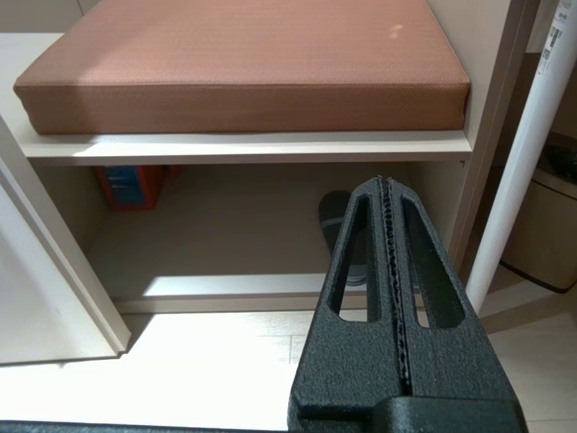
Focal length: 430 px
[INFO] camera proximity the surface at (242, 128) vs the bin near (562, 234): the surface at (242, 128)
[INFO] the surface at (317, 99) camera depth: 25.8 inches
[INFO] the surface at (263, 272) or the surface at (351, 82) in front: the surface at (351, 82)
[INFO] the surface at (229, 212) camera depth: 42.9 inches
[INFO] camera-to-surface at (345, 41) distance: 28.6 inches
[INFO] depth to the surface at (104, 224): 43.2 inches
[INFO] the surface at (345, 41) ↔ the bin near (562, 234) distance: 23.0 inches
